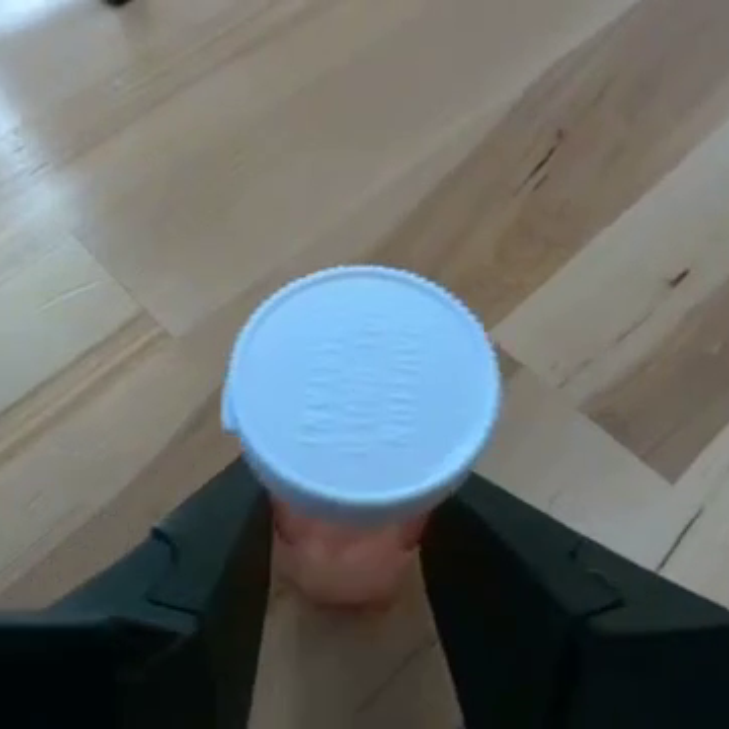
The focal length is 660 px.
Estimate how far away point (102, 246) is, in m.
0.155
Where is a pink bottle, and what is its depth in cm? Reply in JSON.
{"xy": [363, 381], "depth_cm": 7.0}
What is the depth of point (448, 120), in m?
0.170
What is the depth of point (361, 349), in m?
0.072
